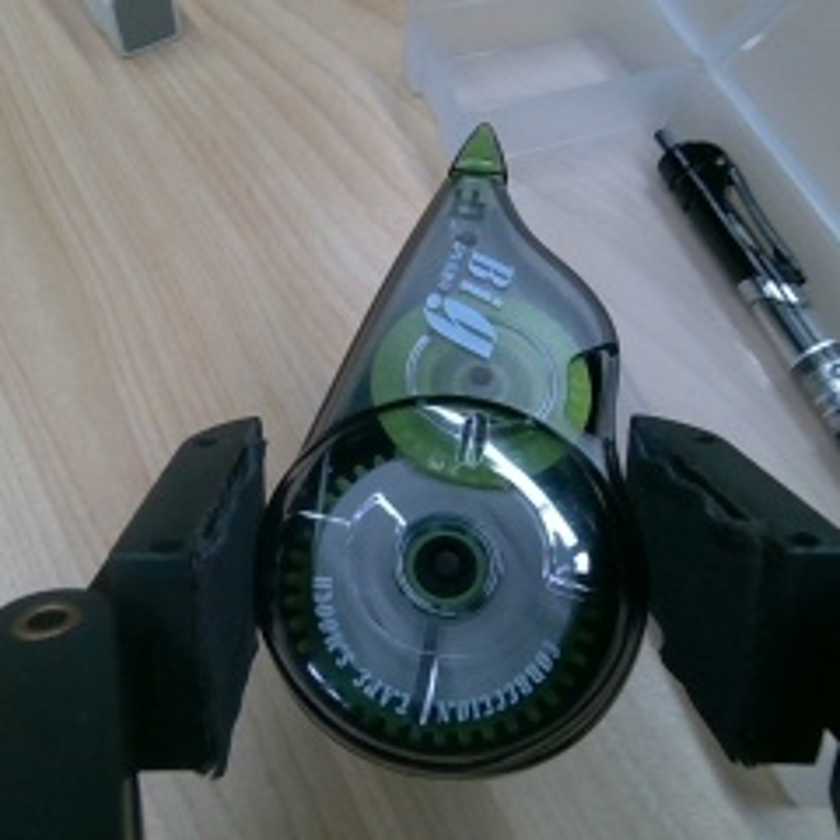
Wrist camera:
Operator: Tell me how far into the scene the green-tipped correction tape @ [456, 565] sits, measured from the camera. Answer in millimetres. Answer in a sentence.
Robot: Looking through the camera, the green-tipped correction tape @ [456, 565] is about 79 millimetres away.
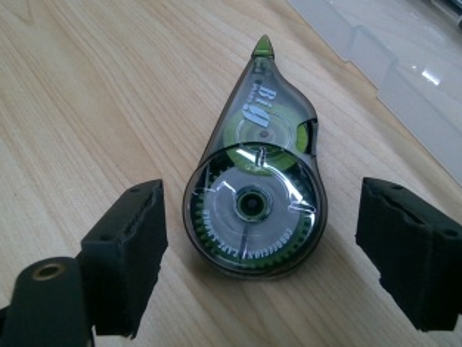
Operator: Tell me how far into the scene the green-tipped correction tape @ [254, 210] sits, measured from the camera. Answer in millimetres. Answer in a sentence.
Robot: Looking through the camera, the green-tipped correction tape @ [254, 210] is about 108 millimetres away.
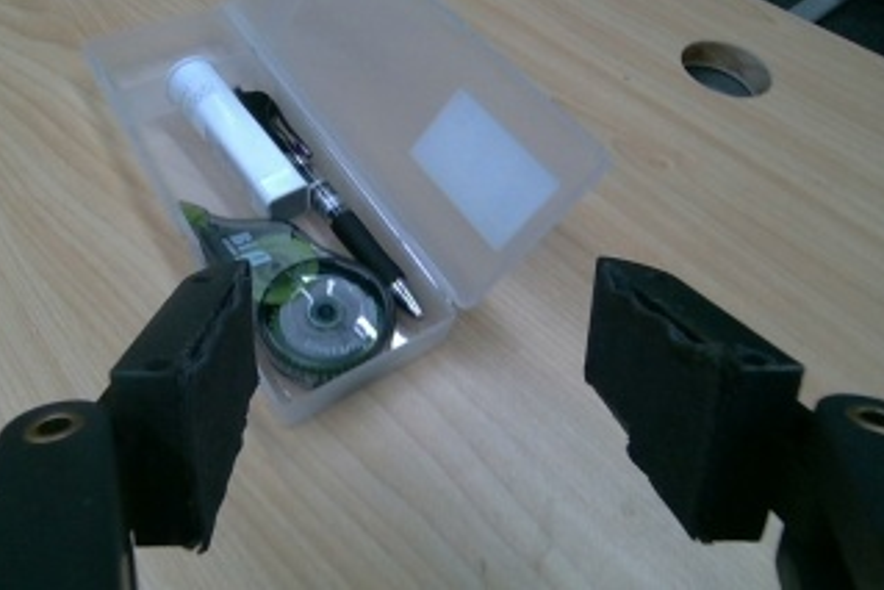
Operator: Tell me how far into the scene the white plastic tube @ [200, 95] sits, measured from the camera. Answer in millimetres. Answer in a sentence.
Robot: Looking through the camera, the white plastic tube @ [200, 95] is about 266 millimetres away.
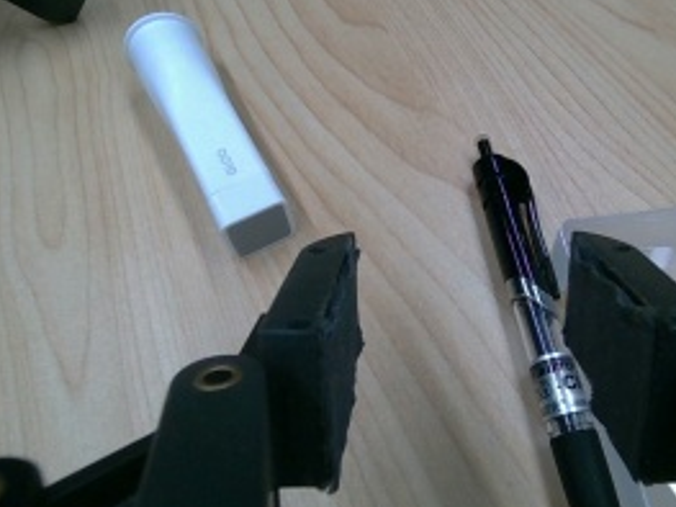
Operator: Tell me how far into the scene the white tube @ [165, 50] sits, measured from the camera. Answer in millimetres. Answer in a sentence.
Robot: Looking through the camera, the white tube @ [165, 50] is about 179 millimetres away.
